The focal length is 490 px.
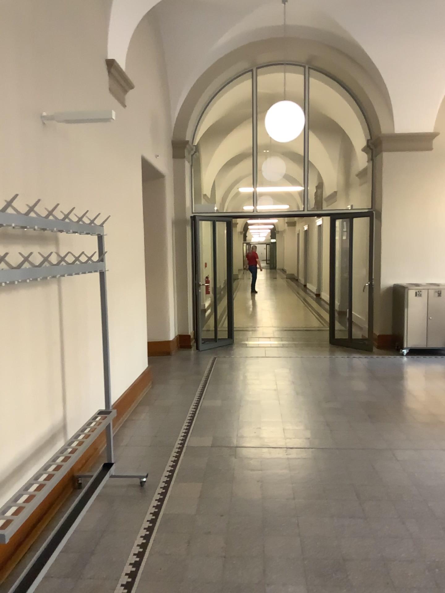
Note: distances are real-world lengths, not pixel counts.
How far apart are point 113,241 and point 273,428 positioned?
2203mm

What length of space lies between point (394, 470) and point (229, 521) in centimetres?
130

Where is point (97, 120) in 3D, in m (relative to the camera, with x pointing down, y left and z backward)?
(-1.09, 0.80, -3.15)

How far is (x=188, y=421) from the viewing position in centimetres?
446

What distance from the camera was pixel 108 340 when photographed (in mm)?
4312

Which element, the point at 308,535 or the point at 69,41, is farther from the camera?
the point at 69,41

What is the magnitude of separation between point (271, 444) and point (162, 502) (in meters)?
1.16

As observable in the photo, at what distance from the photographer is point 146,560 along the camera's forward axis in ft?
8.19

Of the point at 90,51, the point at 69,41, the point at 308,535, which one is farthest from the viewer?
the point at 90,51

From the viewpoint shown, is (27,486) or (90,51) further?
(90,51)

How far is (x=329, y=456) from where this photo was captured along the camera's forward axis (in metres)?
3.67

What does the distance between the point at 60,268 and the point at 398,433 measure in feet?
10.1

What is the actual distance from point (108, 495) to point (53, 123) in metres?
2.36

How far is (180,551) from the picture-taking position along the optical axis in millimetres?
2570

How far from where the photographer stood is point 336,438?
4.02 meters

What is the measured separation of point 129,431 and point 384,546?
2.35 m

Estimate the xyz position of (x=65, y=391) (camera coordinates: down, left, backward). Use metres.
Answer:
(0.67, 1.03, -3.23)

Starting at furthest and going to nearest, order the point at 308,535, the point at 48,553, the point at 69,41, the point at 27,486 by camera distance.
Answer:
1. the point at 69,41
2. the point at 308,535
3. the point at 48,553
4. the point at 27,486

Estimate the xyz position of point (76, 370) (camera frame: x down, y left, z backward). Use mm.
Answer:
(571, 1026, -3465)

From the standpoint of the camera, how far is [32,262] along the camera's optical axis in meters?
2.54

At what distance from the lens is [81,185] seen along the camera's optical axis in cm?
360

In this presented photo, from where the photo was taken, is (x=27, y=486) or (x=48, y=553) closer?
(x=27, y=486)

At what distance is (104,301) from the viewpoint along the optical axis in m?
3.81
